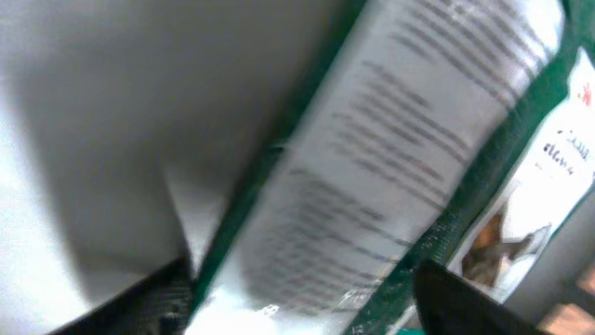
Say the depth of pixel column 88, row 225.
About 75 mm
Where along the depth axis is pixel column 106, row 70, counting from the camera?
About 65 mm
How far apart are pixel column 1, row 285 and pixel column 106, row 70 in real space, point to point?
About 60 mm
From where this photo was taken, how far away is pixel column 130, row 307?
About 66 mm
Find out if pixel column 298, row 60 is farther than 50 mm from the camera
Yes
What is the distance between pixel column 88, row 225 and pixel column 298, row 60, measured point to point?
About 67 mm
depth from camera for pixel column 6, row 195
About 68 mm
